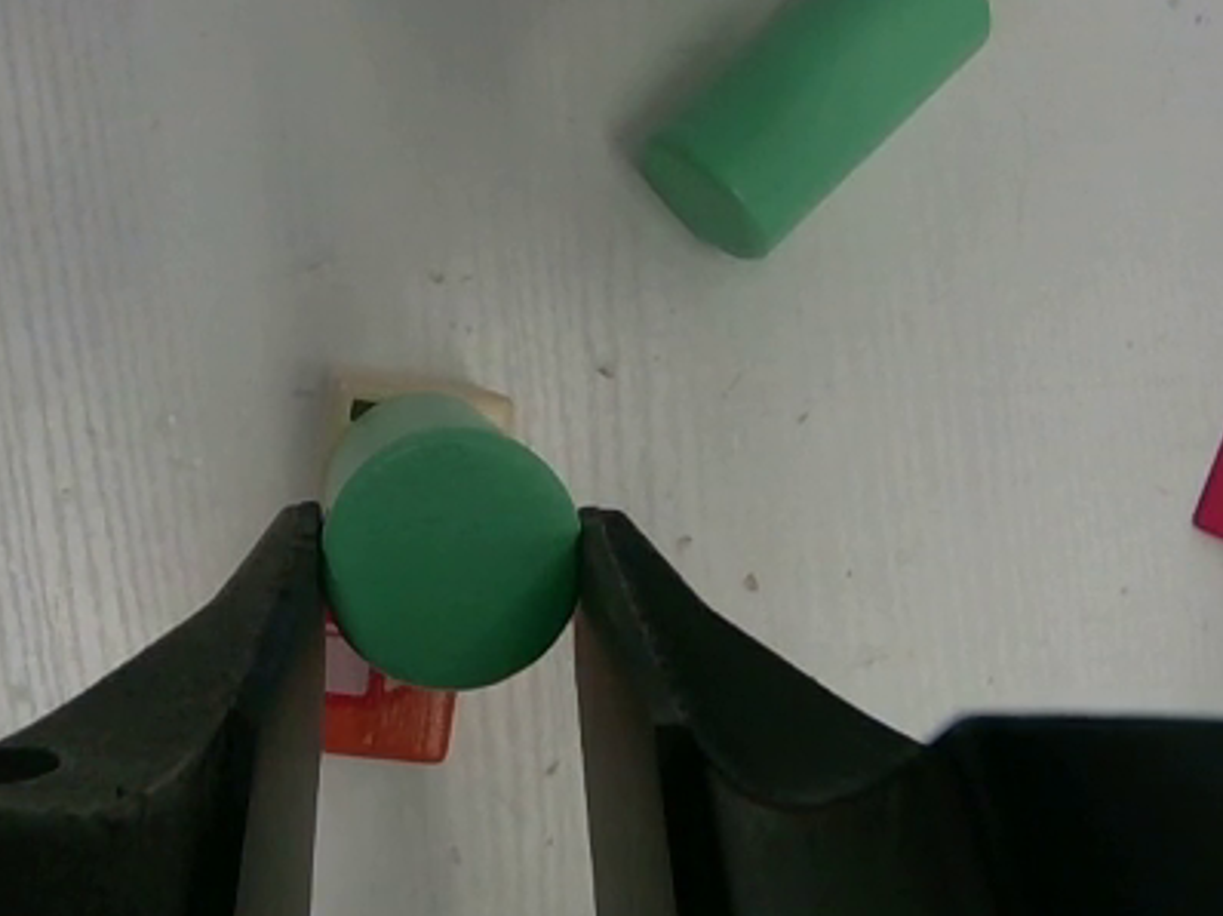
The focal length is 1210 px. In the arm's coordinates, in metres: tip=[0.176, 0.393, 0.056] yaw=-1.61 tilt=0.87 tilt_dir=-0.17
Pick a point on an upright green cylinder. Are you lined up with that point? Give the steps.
Upright green cylinder: at (450, 542)
Spot straight below the gripper: (461, 505)
Offset right in the picture ≈ -0.004 m
Offset up in the picture ≈ -0.002 m
Picture right, in the arm's axes = (cos(yaw), sin(yaw)) = (cos(-1.61), sin(-1.61)) = (-0.039, -0.999)
Picture up, in the arm's axes = (-sin(yaw), cos(yaw)) = (0.999, -0.039)
Move = offset right × picture right + offset up × picture up = -0.004 × (-0.039, -0.999) + (-0.002) × (0.999, -0.039) = (-0.002, 0.004) m
New position = tip + move = (0.176, 0.393) + (-0.002, 0.004) = (0.174, 0.397) m
Distance to move = √((-0.002)² + 0.004²) = 0.004 m
Lined up (within 0.02 m)? 0.004 < 0.02, so yes
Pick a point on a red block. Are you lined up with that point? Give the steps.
Red block: at (388, 720)
Spot straight below the gripper: (461, 505)
Offset right in the picture ≈ -0.005 m
Offset up in the picture ≈ -0.040 m
Picture right, in the arm's axes = (cos(yaw), sin(yaw)) = (cos(-1.61), sin(-1.61)) = (-0.039, -0.999)
Picture up, in the arm's axes = (-sin(yaw), cos(yaw)) = (0.999, -0.039)
Move = offset right × picture right + offset up × picture up = -0.005 × (-0.039, -0.999) + (-0.040) × (0.999, -0.039) = (-0.040, 0.007) m
New position = tip + move = (0.176, 0.393) + (-0.040, 0.007) = (0.136, 0.400) m
Distance to move = √((-0.040)² + 0.007²) = 0.041 m
Lined up (within 0.02 m)? 0.041 ≥ 0.02, so no
